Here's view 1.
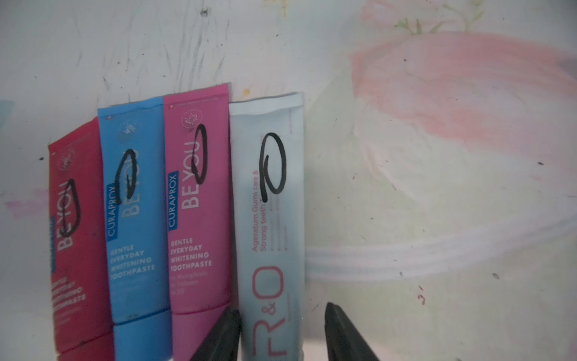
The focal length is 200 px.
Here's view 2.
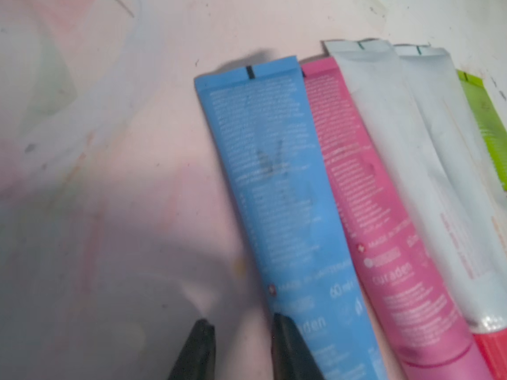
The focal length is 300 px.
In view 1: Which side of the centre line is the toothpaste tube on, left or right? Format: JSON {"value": "left"}
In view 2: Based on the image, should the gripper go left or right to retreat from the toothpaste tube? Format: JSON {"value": "left"}
